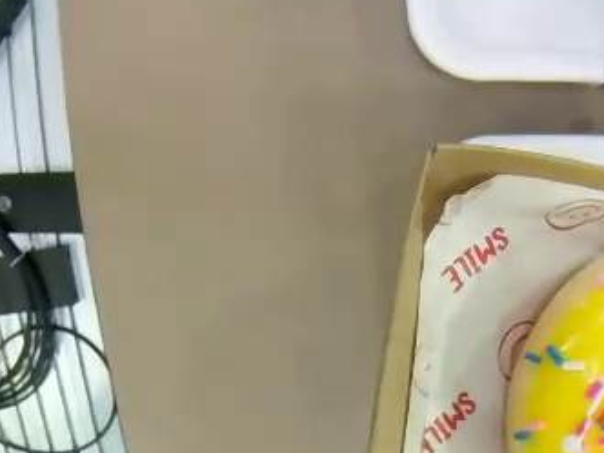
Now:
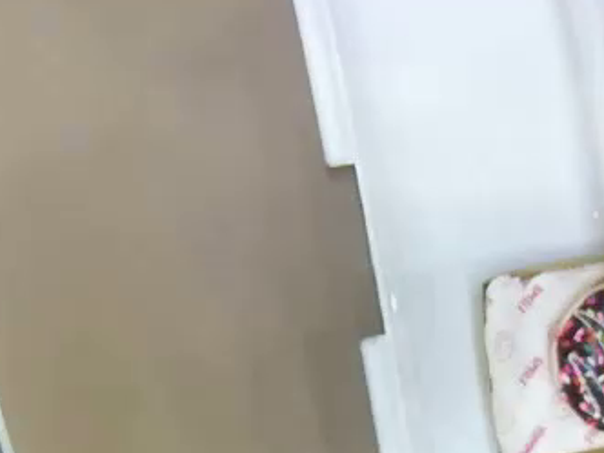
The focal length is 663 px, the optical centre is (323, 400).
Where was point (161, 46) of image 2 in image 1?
[304, 265]
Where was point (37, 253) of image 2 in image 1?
[184, 417]
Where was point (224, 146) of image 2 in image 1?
[350, 361]
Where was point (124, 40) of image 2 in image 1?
[271, 253]
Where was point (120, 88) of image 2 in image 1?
[266, 296]
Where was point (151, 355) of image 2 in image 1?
out of view
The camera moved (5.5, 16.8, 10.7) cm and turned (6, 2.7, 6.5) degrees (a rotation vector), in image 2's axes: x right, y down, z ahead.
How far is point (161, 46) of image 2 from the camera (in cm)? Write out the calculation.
Same point in image 1: (304, 265)
Lens distortion: too large to triangulate
Depth by eye: about 34.7 cm
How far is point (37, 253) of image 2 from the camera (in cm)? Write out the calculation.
Same point in image 1: (184, 417)
Lens distortion: too large to triangulate
Depth by eye: about 37.8 cm
